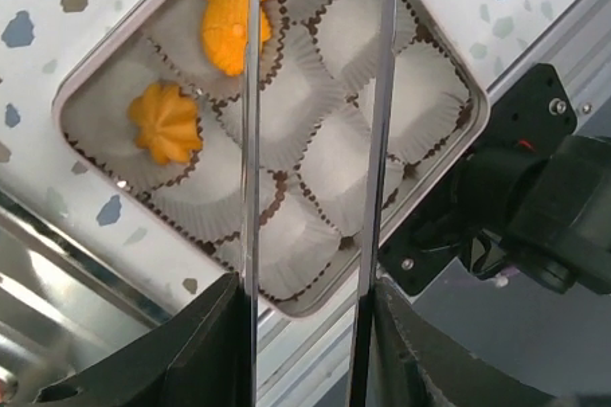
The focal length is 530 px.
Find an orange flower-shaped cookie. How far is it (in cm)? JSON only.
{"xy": [163, 114], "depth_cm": 26.3}
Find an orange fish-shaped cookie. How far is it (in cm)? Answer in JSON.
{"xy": [223, 27], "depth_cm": 26.9}
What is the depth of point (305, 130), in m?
0.301
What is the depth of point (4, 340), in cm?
29.1
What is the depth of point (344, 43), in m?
0.296
